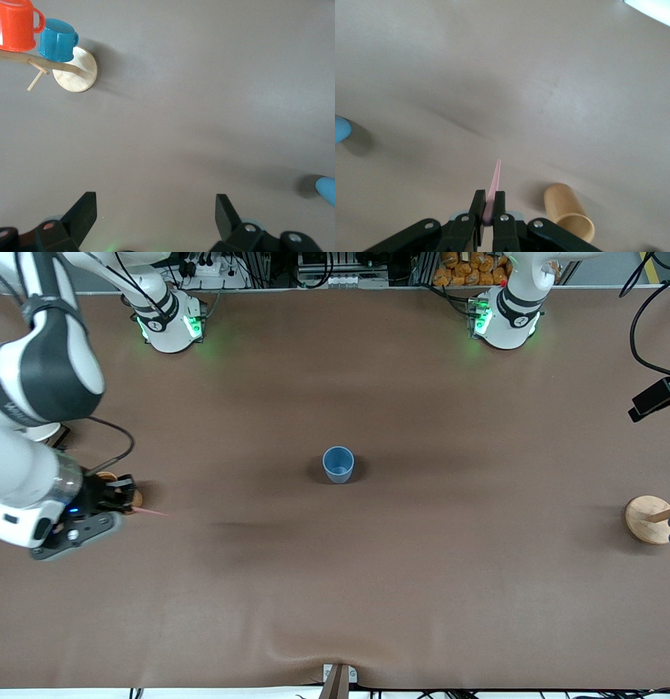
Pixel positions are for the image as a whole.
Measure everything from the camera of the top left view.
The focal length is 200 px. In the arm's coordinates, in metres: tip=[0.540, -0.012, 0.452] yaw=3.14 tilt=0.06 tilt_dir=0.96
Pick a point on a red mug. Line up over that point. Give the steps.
Red mug: pixel (18, 26)
Where the gripper would land: (170, 128)
Offset right in the picture ≈ -0.230 m
Offset up in the picture ≈ 0.204 m
Picture right, in the arm's axes = (cos(yaw), sin(yaw)) = (cos(3.14), sin(3.14)) = (-1.000, 0.002)
Picture up, in the arm's axes = (-sin(yaw), cos(yaw)) = (-0.002, -1.000)
Move = offset right × picture right + offset up × picture up = -0.230 × (-1.000, 0.002) + 0.204 × (-0.002, -1.000) = (0.230, -0.204) m
New position = tip + move = (0.540, -0.012) + (0.230, -0.204) = (0.770, -0.216) m
Distance to move = √(0.230² + (-0.204)²) = 0.307 m
Lined up to begin with (within 0.02 m)? 0.307 ≥ 0.02, so no
